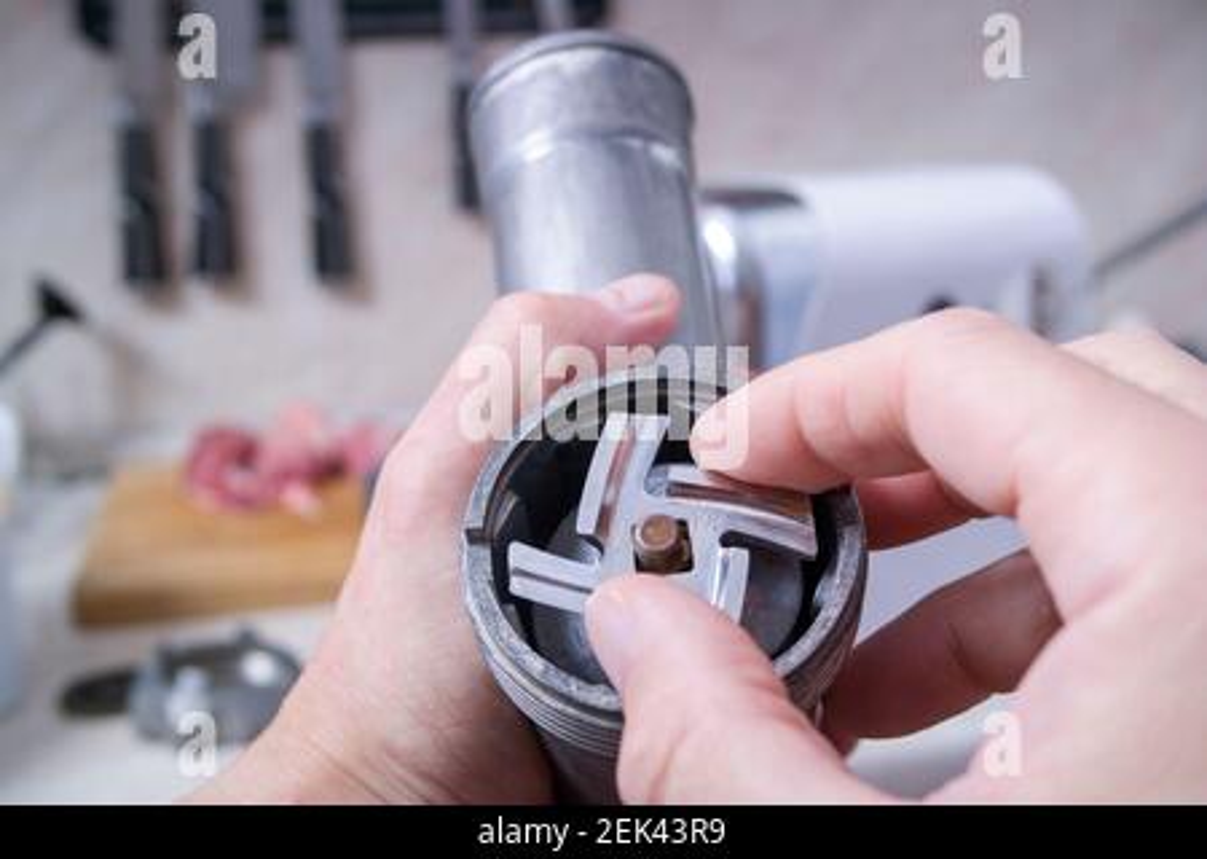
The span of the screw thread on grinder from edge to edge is 6.7 centimetres.
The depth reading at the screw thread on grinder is 29.8 centimetres.
